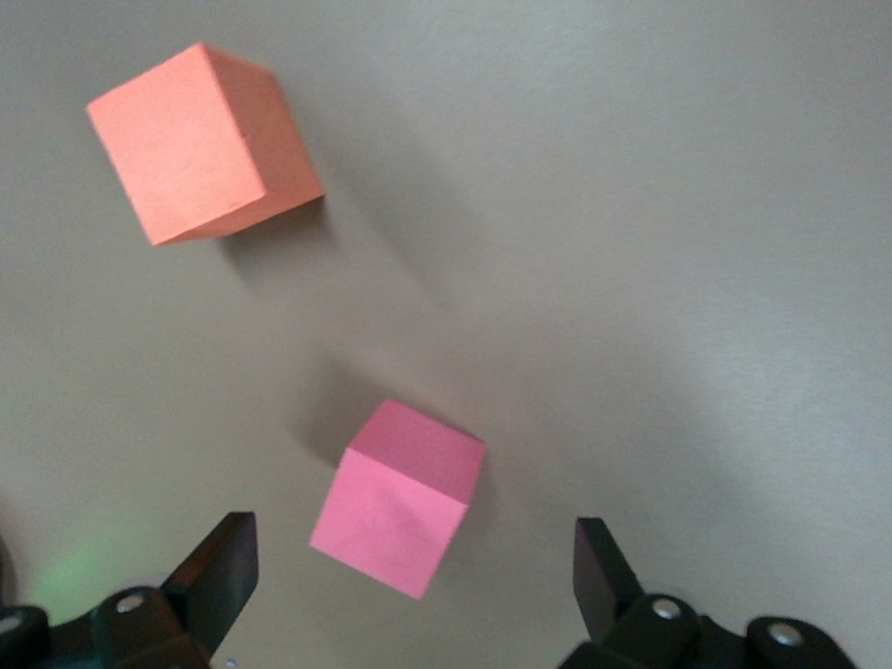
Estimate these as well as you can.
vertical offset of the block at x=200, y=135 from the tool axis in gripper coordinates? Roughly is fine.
14 centimeters up.
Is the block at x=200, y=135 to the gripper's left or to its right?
Left.
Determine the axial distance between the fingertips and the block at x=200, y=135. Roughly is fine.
6 centimeters.
